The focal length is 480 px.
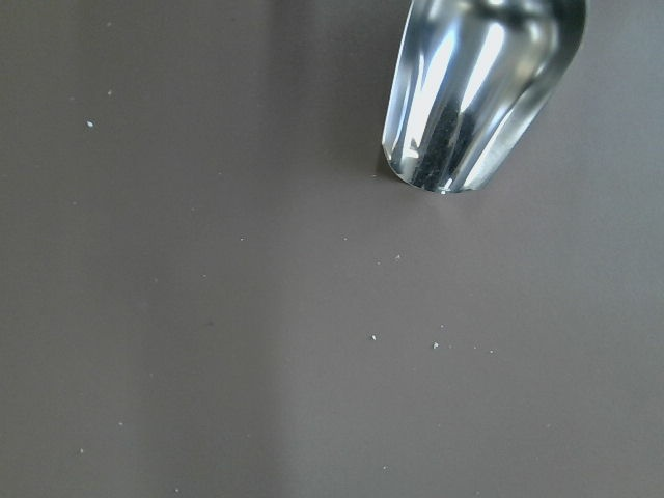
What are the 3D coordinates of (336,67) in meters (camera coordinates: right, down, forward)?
(0.002, -0.114, 0.305)

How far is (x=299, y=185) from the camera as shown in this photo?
1.012 ft

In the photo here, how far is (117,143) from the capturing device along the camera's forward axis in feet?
1.00

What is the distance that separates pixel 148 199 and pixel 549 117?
10.33 inches

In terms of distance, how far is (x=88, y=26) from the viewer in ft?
0.99

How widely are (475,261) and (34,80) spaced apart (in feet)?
1.00

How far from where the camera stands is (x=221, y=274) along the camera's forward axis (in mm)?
310

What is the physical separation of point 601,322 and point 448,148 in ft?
0.51

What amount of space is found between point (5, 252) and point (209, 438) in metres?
0.18

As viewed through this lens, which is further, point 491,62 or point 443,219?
point 443,219

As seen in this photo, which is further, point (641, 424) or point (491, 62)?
point (641, 424)

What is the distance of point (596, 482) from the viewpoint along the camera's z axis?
1.057ft

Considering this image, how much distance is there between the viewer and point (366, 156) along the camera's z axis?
1.012 feet

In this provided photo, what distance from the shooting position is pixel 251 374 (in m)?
0.31

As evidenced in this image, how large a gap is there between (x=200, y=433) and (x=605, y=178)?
1.024 feet

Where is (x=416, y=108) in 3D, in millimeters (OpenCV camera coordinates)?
(50, -83, 287)

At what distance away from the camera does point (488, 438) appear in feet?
1.05

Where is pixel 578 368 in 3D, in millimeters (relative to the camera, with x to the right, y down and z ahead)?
(162, 81, 318)

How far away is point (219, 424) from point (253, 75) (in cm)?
22.7

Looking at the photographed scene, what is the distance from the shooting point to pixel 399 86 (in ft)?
0.93

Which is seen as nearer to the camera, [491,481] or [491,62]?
[491,62]
